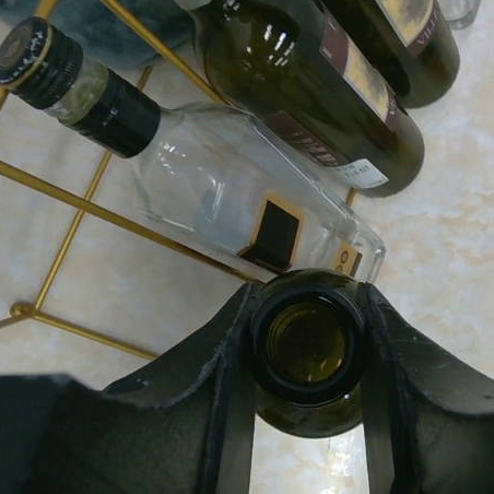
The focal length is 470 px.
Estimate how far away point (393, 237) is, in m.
0.424
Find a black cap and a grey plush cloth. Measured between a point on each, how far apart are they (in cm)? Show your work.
Black cap: pixel (39, 56), depth ≈ 15.4 cm
Grey plush cloth: pixel (167, 21), depth ≈ 34.2 cm
Gap in the image plane ≈ 9.7 cm
Depth gap = 34.2 − 15.4 = 18.8 cm
Distance = √(gap in the image plane² + depth gap²) = √(9.7² + 18.8²) = 21.2 cm
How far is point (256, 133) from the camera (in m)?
0.224
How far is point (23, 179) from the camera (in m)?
0.187
